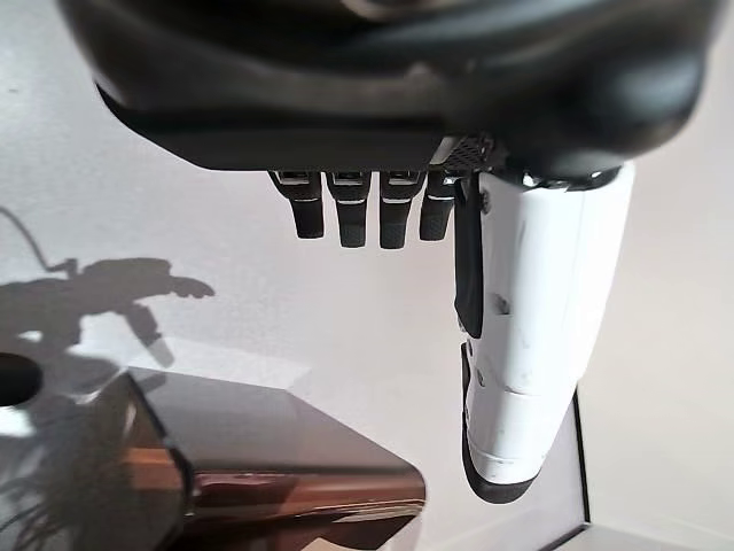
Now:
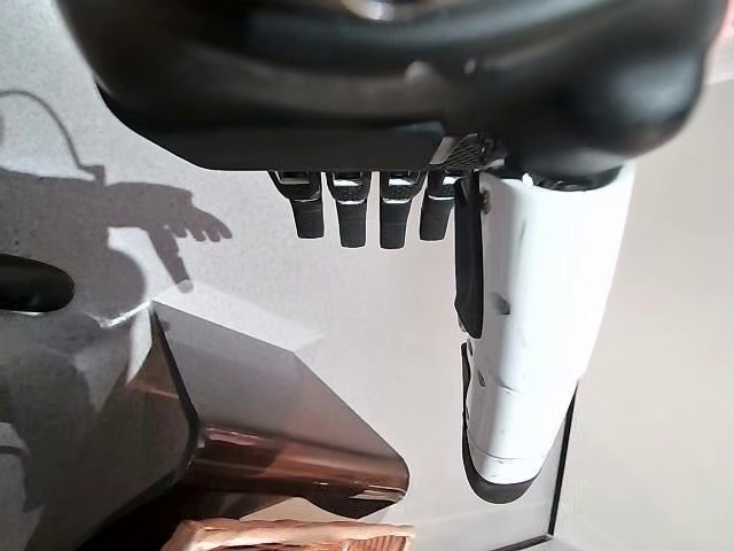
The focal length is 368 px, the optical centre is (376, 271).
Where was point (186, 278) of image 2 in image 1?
[160, 336]
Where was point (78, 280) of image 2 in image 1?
[46, 362]
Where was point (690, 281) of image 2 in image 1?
[655, 241]
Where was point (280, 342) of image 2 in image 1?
[272, 383]
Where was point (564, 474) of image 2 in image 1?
[586, 457]
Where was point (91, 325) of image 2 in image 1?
[67, 404]
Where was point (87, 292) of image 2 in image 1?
[58, 372]
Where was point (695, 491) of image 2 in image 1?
[713, 442]
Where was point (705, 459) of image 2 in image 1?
[714, 408]
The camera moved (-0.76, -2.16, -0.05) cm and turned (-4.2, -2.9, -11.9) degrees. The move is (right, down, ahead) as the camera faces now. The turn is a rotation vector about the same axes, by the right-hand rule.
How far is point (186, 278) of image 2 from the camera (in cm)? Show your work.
In image 1: (160, 336)
Lens distortion: small
Corrected for the turn = (160, 336) rotated by (4.2, 2.9, 11.9) degrees = (180, 265)
Parallax in y = 265 - 278 = -13 px
Pixels from centre = 265 - 271 = -6 px
Depth = (focal length * move down - pixels from centre * move ahead) / parallax = (368 * (-2.16) - (-6) * (-0.05)) / (-13) = (-794.88 - 0.3) / (-13) = -795.18 / (-13) = 61.2 cm
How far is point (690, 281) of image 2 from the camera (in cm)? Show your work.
In image 1: (655, 241)
Lens distortion: small
Corrected for the turn = (655, 241) rotated by (4.2, 2.9, 11.9) degrees = (689, 275)
Parallax in y = 275 - 281 = -6 px, too small to triangulate
Depth by eye ≈ 137.1 cm
